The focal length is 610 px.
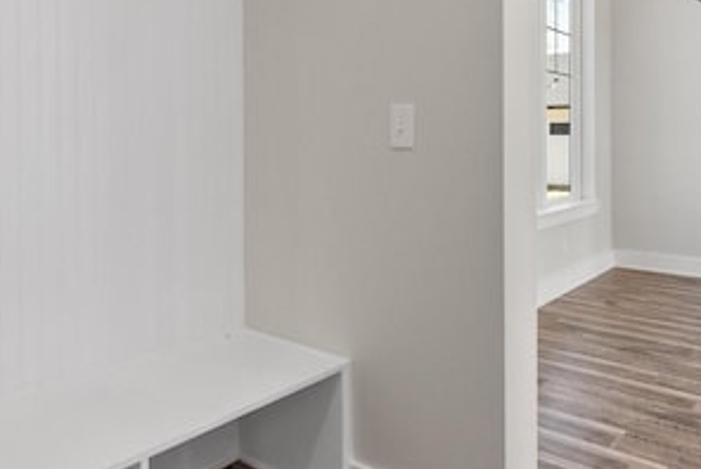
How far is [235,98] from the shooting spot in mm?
2132

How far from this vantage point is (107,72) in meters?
1.75

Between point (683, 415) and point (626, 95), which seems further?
point (626, 95)

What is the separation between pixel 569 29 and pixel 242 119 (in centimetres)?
336

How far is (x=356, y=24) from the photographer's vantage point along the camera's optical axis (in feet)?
5.86

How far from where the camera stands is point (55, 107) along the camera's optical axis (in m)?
1.66

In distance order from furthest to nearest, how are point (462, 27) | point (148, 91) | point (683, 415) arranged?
1. point (683, 415)
2. point (148, 91)
3. point (462, 27)

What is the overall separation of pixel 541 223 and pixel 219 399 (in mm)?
2815

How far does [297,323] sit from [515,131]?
0.97 metres

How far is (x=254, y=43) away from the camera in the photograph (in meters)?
2.08

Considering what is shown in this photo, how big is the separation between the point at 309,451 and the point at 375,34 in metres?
1.32

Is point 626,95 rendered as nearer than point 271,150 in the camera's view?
No

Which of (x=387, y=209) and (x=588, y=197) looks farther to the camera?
(x=588, y=197)

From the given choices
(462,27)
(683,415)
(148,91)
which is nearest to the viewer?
(462,27)

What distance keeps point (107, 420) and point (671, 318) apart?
336cm

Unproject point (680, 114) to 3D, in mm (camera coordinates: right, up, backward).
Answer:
(2574, 952, -4671)

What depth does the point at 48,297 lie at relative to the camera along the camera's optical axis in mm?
1719

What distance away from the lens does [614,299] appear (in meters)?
4.21

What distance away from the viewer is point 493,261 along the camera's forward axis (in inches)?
63.2

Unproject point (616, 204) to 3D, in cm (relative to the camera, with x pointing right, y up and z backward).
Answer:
(220, 27, -506)

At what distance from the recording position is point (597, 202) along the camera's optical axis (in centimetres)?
479

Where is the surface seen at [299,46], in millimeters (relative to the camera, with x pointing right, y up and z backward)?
(-165, 622, -1939)

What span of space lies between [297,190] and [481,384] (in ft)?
2.70
